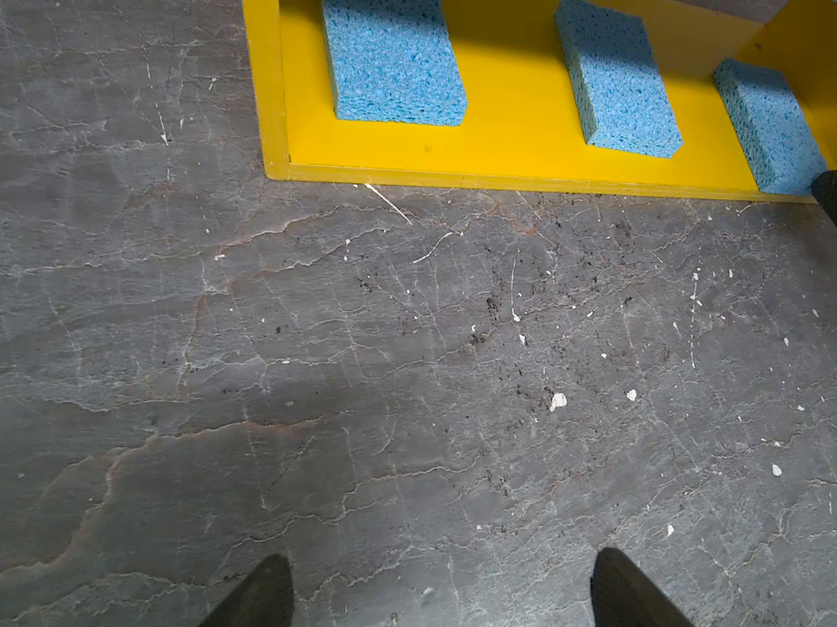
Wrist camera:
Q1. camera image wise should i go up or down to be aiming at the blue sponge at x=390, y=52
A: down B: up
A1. B

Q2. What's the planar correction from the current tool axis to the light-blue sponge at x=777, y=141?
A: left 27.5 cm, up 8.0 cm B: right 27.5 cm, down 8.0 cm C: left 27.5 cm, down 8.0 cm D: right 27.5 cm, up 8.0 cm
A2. D

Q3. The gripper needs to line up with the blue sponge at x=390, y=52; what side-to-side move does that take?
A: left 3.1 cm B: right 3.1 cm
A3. A

